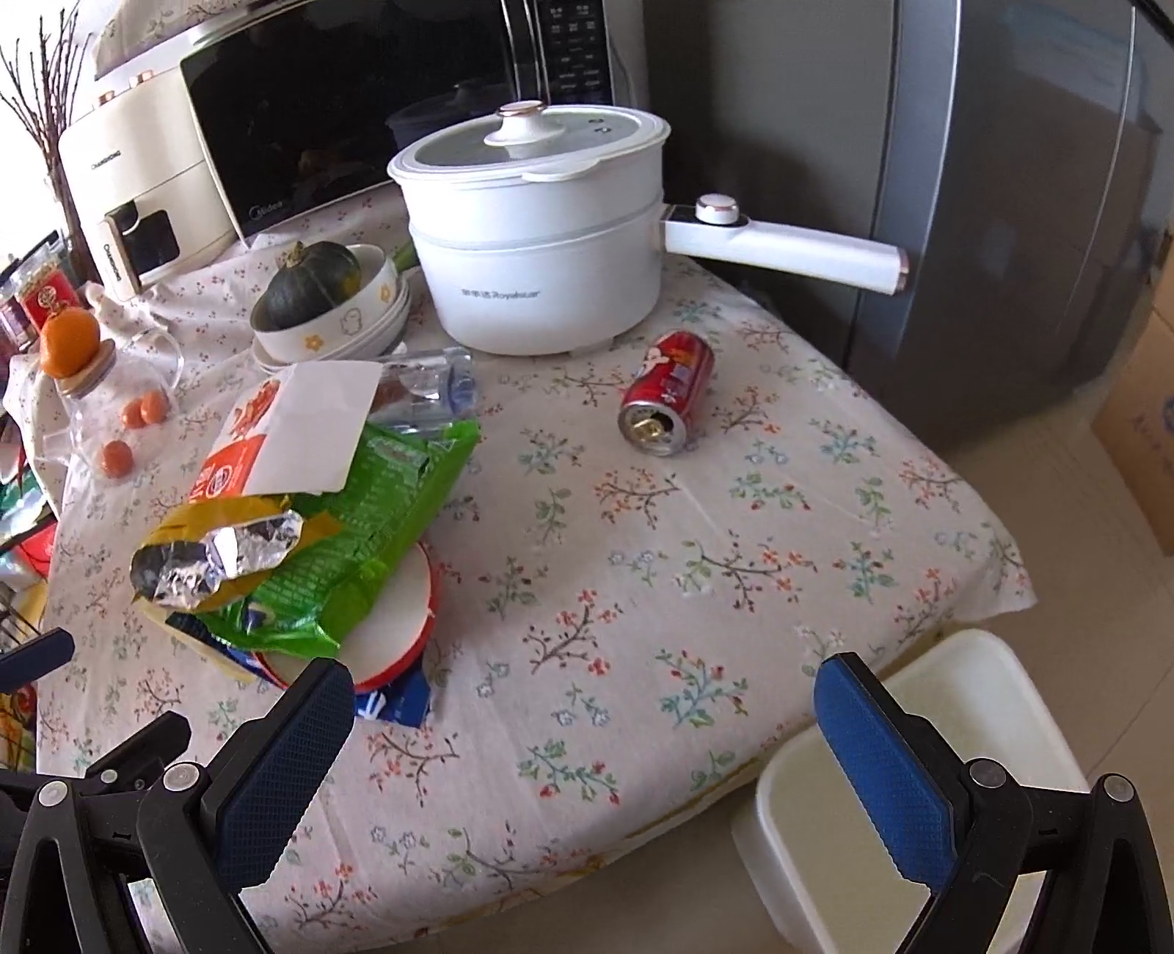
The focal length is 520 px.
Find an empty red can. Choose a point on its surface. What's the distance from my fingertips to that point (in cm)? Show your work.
Where the fingertips would meet: pixel (592, 634), depth: about 12.9 cm
Empty red can: pixel (665, 392), depth: about 33.2 cm
Forward = object depth - fingertip depth = 33.2 - 12.9 = 20.3 cm
Right of the fingertips: about 4.9 cm
Down from the fingertips: about -10.1 cm
Total distance = sqrt(forward^2 + right^2 + down^2) = sqrt(20.3^2 + 4.9^2 + (-10.1)^2) = 23.2 cm
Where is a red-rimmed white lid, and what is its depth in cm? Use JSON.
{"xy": [400, 623], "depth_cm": 25.3}
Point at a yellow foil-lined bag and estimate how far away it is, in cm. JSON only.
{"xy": [212, 551], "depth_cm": 19.7}
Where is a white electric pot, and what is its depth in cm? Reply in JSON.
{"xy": [535, 243], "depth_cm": 34.5}
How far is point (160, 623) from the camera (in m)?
0.235
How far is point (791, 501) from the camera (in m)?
0.327
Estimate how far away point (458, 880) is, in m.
0.202
